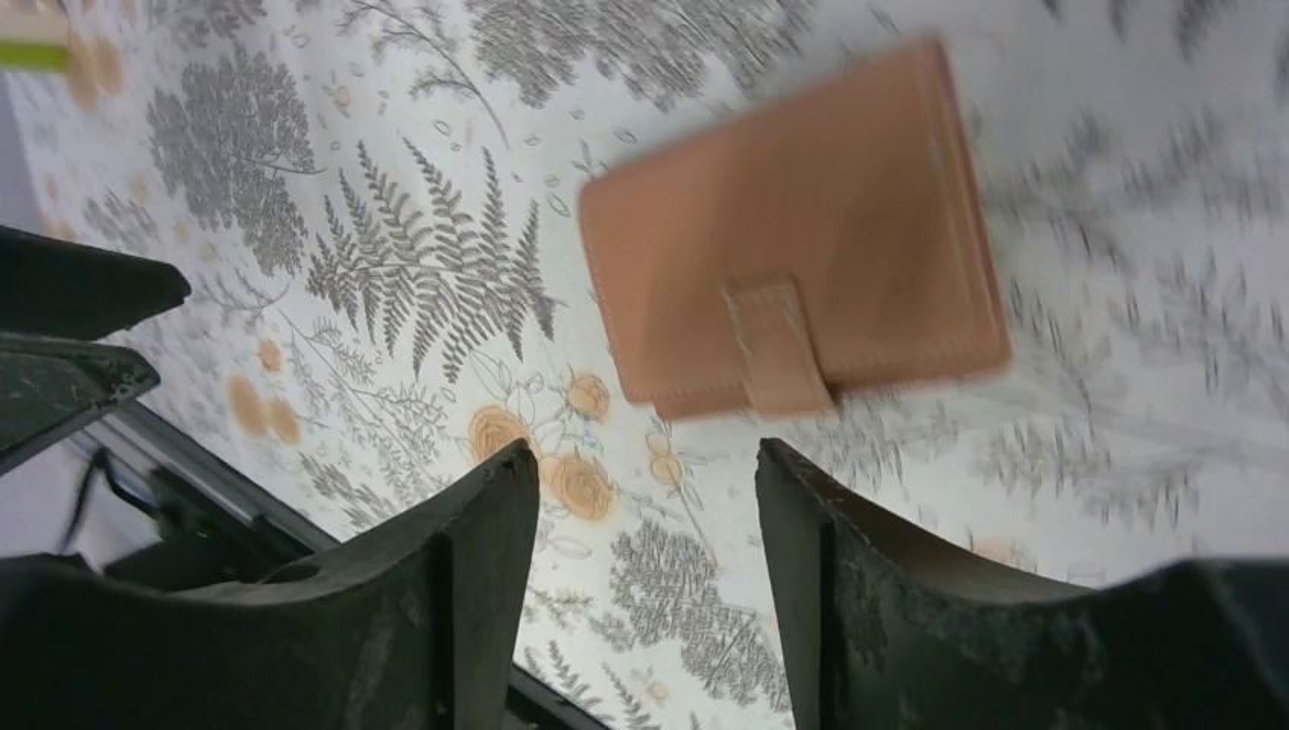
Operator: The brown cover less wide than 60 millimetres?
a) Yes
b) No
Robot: b)
